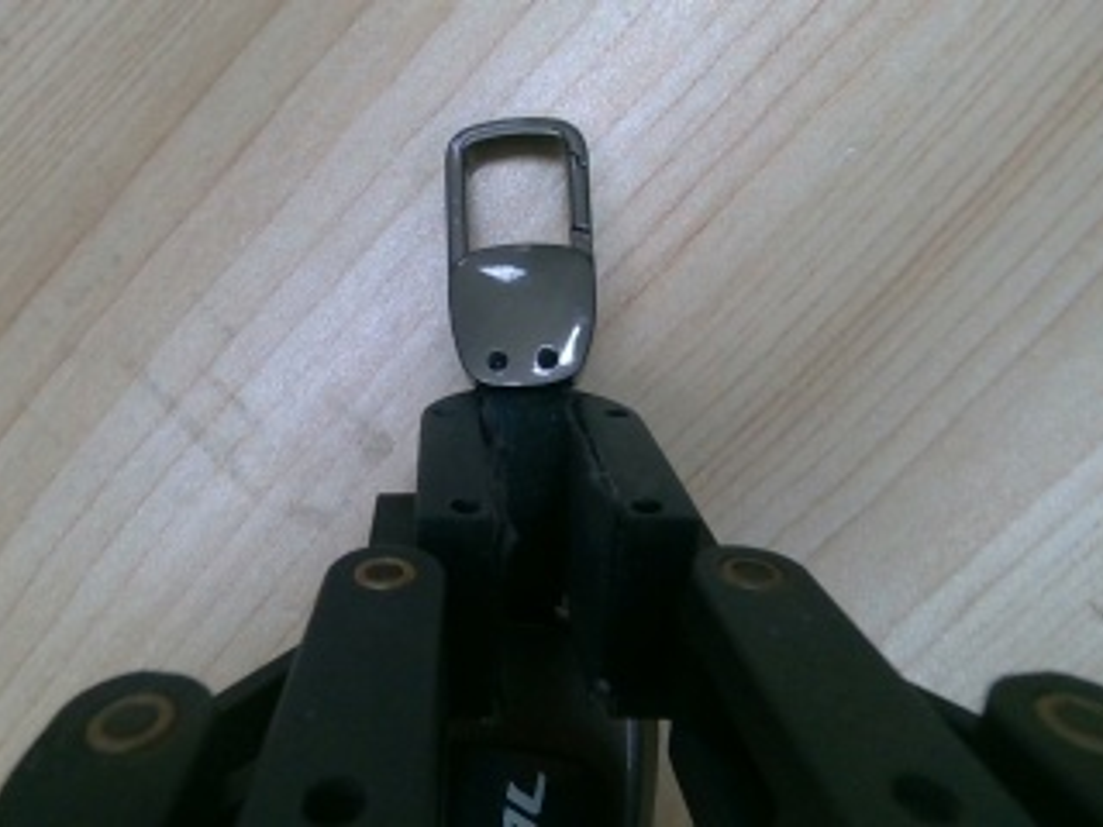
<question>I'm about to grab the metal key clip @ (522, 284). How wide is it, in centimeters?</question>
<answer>1.9 centimeters.</answer>
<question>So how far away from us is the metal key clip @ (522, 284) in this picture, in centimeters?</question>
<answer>9.1 centimeters.</answer>
